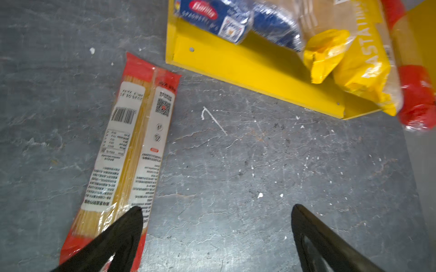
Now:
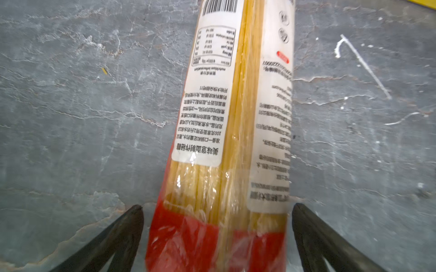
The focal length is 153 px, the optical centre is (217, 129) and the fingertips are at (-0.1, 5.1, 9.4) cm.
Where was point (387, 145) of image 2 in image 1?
[227, 157]
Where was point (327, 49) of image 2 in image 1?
[197, 116]
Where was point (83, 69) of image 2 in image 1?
[35, 165]
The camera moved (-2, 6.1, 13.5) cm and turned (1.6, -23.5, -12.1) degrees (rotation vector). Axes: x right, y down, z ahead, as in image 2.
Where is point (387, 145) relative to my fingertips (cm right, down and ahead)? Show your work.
Same point in image 1: (227, 157)
Lens distortion: small
Without the rotation = (227, 157) rotated by (-1.6, 23.5, 12.1) degrees = (288, 174)
Shift in x = 288 − 387 = -99 px
Pixels from centre = 288 − 217 = 71 px
Depth = (focal length × move right − pixels from centre × move ahead) ÷ shift = (153 × (-2) − 71 × 13.5) ÷ (-99) = (-306 − 958.5) ÷ (-99) = -1264.5 ÷ (-99) = 12.8 cm
Right of the camera = (x − centre x) × depth ÷ focal length = (387 − 217) × 12.8 ÷ 153 = 14.2 cm
Down from the camera = (y − centre y) × depth ÷ focal length = (145 − 129) × 12.8 ÷ 153 = 1.3 cm
Offset = (right, down, depth) − fingertips = (14.2, 1.3, 12.8) − (-0.1, 5.1, 9.4) = (14.3, -3.8, 3.4) cm
Would closing now pinch that exact spot? no
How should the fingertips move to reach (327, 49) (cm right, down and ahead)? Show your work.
Same point in image 1: (197, 116)
Lens distortion: small
Without the rotation = (197, 116) rotated by (-1.6, 23.5, 12.1) degrees = (263, 123)
Shift in y = 123 − 49 = 74 px
Pixels from centre = 123 − 129 = -6 px
Depth = (focal length × move down − pixels from centre × move ahead) ÷ shift = (153 × 6.1 − (-6) × 13.5) ÷ 74 = (933.3 − (-81)) ÷ 74 = 1014.3 ÷ 74 = 13.7 cm
Right of the camera ≈ 9.8 cm
Down from the camera ≈ -6.7 cm
Offset = (right, down, depth) − fingertips = (9.8, -6.7, 13.7) − (-0.1, 5.1, 9.4) = (9.9, -11.8, 4.3) cm
Would closing now pinch that exact spot? no
